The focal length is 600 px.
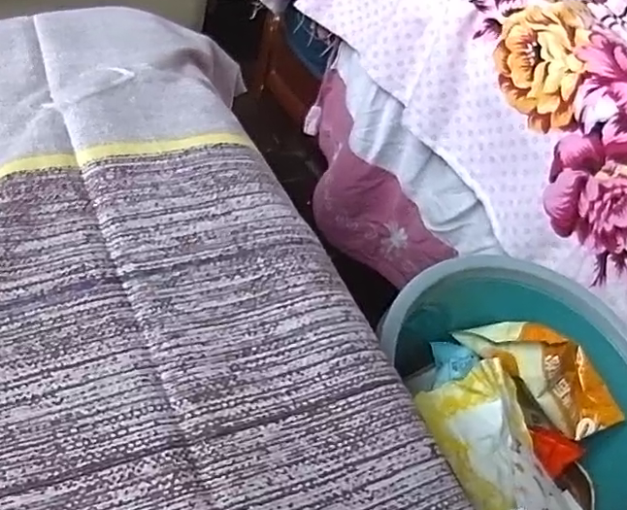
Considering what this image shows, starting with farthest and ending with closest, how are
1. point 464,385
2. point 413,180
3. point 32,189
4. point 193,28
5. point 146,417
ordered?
point 193,28 > point 413,180 > point 464,385 > point 32,189 > point 146,417

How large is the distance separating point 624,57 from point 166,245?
42.8 centimetres

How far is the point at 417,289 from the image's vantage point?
1.219 feet

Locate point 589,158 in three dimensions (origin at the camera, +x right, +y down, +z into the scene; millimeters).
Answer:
(227, -85, 451)

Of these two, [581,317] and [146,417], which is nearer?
[146,417]

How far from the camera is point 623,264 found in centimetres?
42.9

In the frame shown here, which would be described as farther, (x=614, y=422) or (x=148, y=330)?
(x=614, y=422)

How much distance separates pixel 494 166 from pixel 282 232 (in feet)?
1.043

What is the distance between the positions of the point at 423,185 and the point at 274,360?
1.457 feet

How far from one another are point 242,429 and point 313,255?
104mm

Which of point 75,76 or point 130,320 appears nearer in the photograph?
point 130,320

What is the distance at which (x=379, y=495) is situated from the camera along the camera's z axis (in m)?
0.216

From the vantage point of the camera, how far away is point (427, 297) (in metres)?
0.389

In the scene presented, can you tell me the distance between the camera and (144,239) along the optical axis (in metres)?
0.277

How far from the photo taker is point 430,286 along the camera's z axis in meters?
0.378

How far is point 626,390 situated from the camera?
0.396 m

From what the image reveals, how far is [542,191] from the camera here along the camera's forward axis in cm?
49.6

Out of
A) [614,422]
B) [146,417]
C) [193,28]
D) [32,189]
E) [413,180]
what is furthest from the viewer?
[193,28]

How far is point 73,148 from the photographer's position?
30.9 centimetres

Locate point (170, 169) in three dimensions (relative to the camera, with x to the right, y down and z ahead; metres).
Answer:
(-0.076, -0.047, 0.315)

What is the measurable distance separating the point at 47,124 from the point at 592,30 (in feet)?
1.531

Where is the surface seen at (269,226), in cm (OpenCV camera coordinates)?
(-2.2, -1.4, 30.1)
